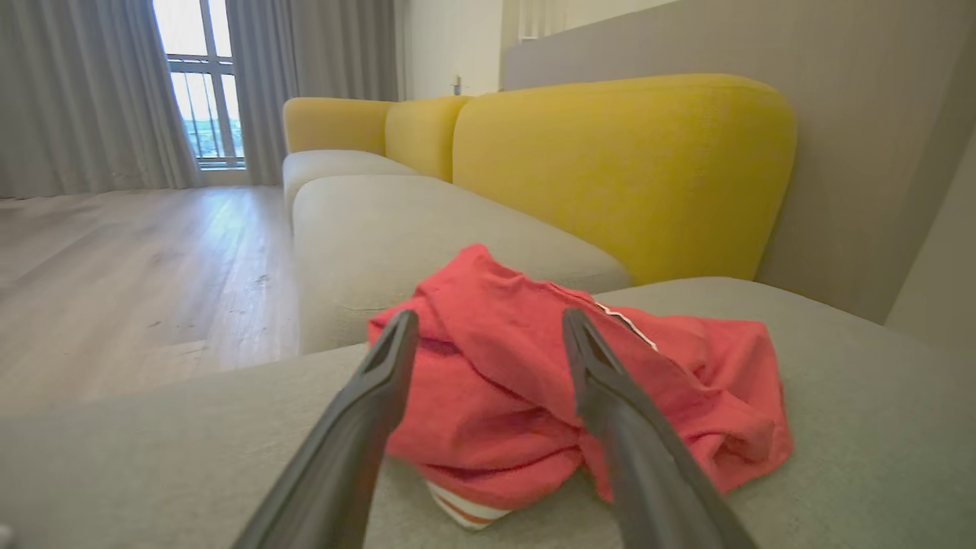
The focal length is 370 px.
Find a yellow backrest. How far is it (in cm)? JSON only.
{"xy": [642, 161], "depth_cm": 70.5}
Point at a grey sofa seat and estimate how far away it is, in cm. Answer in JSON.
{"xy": [143, 470], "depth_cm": 20.0}
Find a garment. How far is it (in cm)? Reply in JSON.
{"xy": [492, 437], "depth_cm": 17.5}
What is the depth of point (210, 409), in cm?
25.2
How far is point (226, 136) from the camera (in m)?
2.946
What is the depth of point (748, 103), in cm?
61.0
